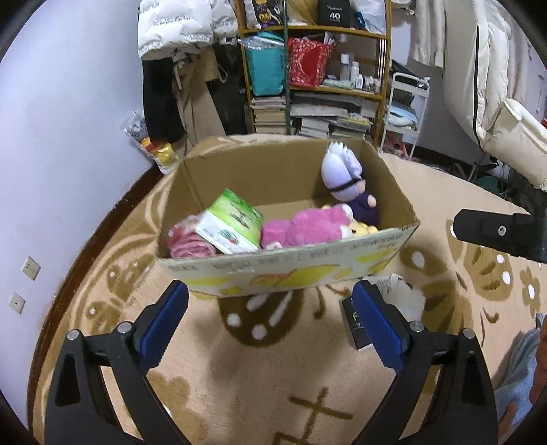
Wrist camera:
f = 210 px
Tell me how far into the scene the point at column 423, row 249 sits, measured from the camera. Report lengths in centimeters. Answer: 26.5
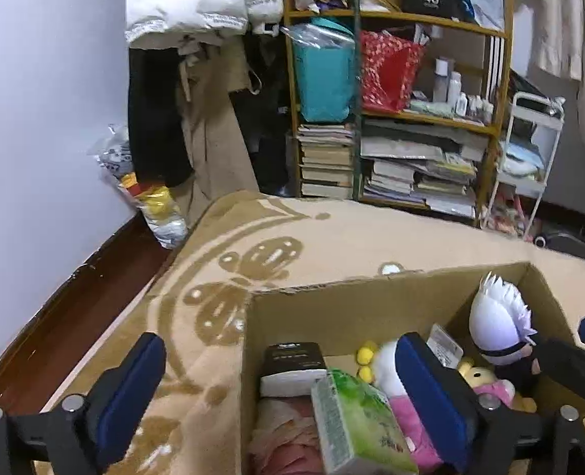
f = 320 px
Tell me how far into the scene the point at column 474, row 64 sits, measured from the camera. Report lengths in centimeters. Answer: 90.2
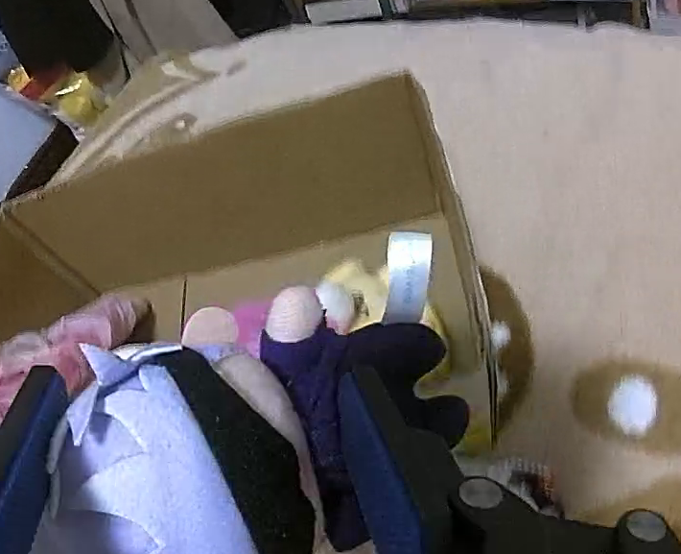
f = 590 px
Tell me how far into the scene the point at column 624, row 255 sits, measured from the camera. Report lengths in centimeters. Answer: 30.6
